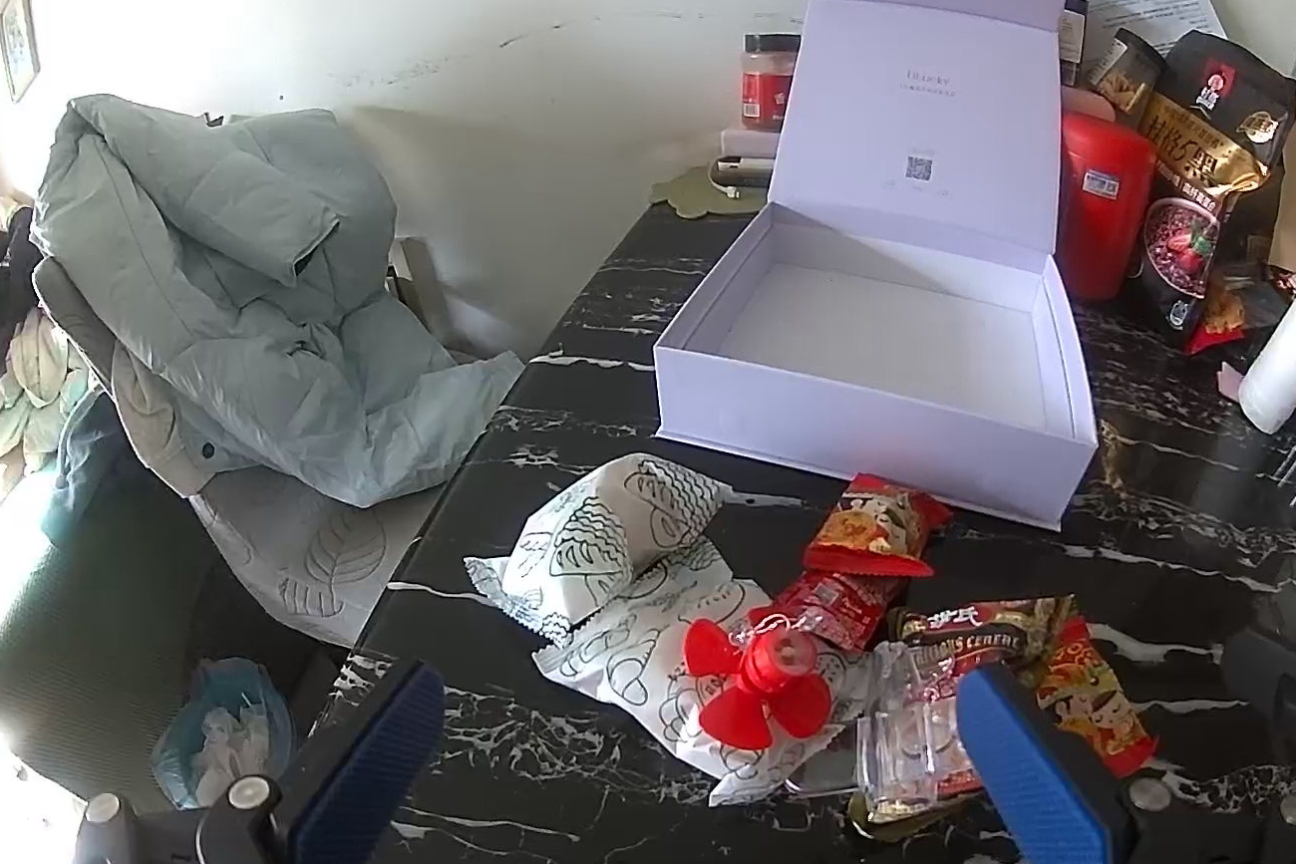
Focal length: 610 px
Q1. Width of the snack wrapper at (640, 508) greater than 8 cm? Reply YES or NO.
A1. NO

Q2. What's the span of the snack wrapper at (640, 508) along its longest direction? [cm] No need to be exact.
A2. 9 cm

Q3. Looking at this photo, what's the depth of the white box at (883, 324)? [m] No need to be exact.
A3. 0.41 m

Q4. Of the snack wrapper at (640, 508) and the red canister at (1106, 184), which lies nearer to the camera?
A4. the snack wrapper

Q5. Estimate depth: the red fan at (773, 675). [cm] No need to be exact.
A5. 17 cm

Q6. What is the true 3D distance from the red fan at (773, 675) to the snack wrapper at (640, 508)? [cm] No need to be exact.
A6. 9 cm

